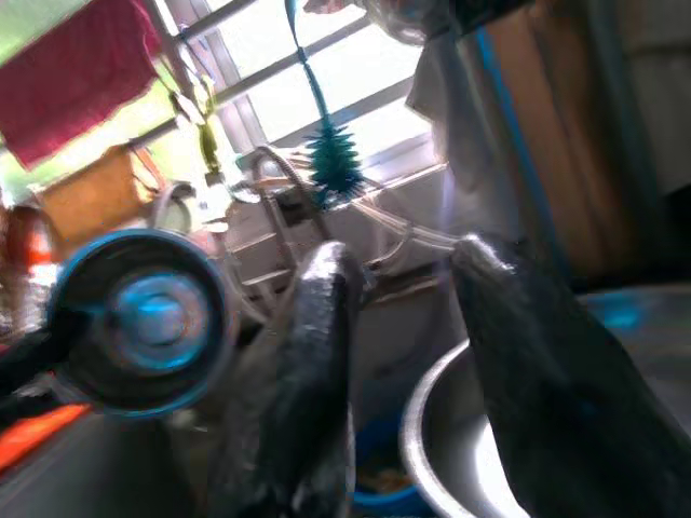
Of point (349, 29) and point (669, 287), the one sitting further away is point (349, 29).
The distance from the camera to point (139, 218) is 68.9cm.
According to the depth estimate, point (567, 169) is 31.9cm from the camera.
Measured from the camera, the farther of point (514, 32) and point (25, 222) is point (25, 222).
